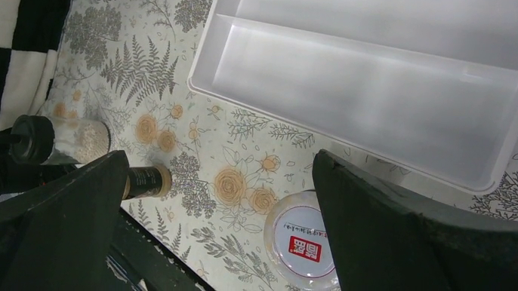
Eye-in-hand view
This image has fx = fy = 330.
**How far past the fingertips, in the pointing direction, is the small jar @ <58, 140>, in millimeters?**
168 millimeters.

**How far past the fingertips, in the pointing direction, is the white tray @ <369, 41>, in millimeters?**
153 millimeters.

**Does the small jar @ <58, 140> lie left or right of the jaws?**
Left.

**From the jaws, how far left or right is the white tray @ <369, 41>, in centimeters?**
Right 13.3 centimeters.

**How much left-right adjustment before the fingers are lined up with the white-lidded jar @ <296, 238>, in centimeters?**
Right 5.0 centimeters.

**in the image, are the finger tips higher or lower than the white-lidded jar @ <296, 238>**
Higher.

